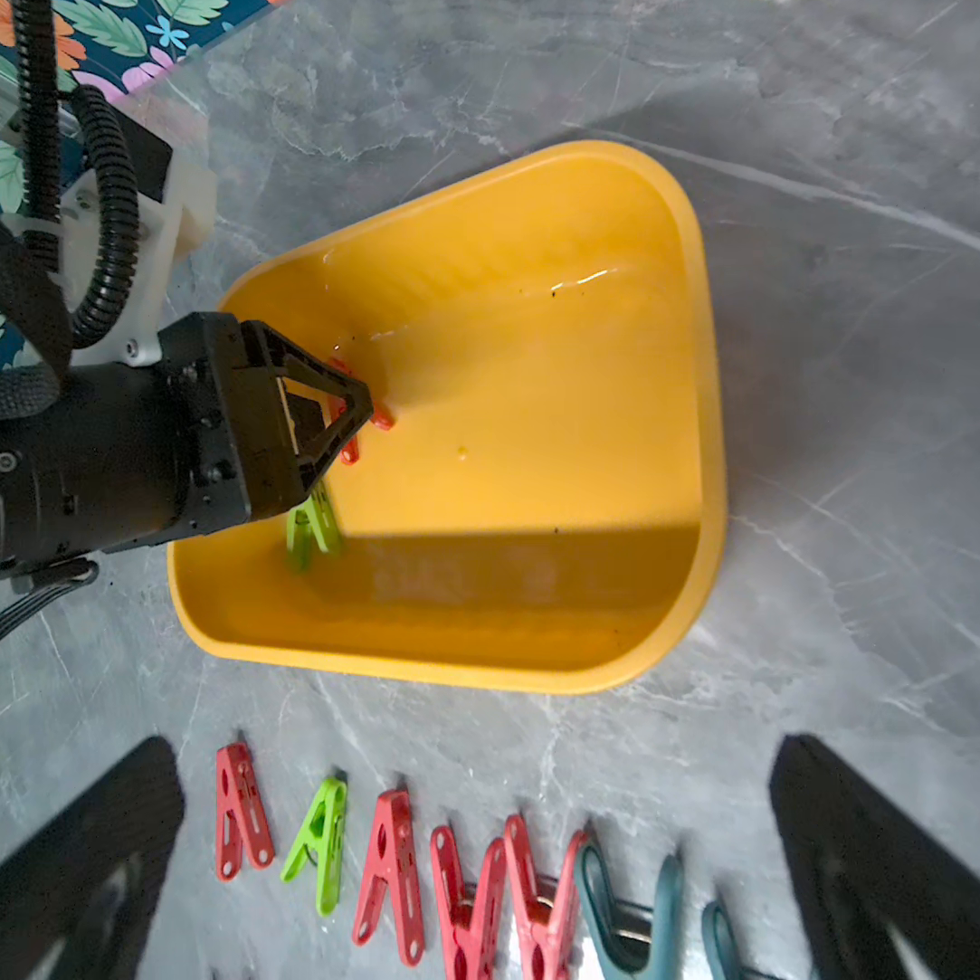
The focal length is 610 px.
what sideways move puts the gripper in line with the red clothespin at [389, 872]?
Left 0.030 metres
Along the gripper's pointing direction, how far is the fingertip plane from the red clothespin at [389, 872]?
0.083 metres
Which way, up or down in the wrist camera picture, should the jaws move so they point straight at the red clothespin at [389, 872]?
Down
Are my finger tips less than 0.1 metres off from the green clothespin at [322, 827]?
No
